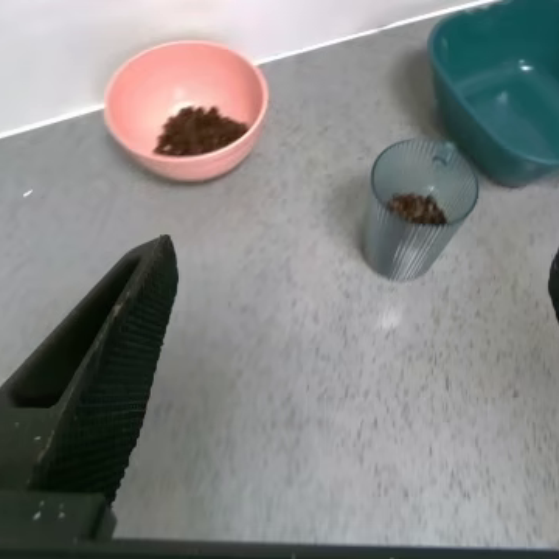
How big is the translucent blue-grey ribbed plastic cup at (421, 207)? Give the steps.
Actual size ≈ 12.1 cm
Edge pixels: (413, 279), (429, 140)
Size in pixels = √((429 − 413)² + (279 − 140)²) = 140 px
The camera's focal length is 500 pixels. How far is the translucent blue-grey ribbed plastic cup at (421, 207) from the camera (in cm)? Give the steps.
Distance from the camera = focal length × actual size ÷ size in pixels = 500 × 12.1 ÷ 140 = 43.2 cm
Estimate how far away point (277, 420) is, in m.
0.404
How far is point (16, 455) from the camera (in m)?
0.067
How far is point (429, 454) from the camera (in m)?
0.399
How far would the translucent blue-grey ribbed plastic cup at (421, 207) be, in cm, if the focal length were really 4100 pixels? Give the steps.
Distance from the camera = focal length × actual size ÷ size in pixels = 4100 × 12.1 ÷ 140 = 354.4 cm
